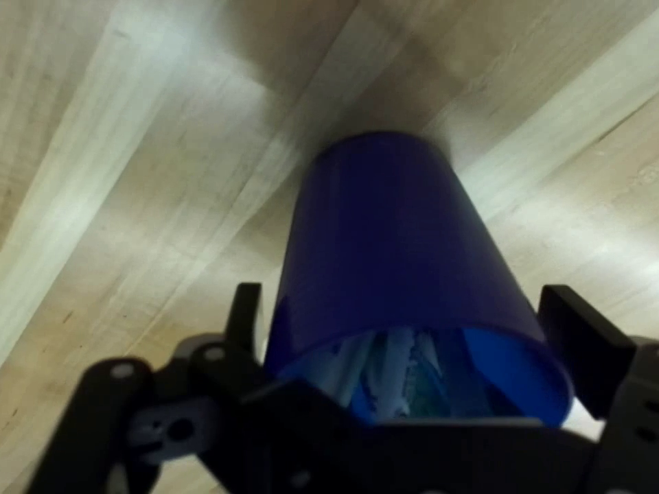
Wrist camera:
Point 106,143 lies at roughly 18.8 centimeters from the camera.
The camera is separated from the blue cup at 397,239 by 13.2 centimeters.
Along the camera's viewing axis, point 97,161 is 19.3 centimeters out.
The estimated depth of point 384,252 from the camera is 12.9 centimeters.
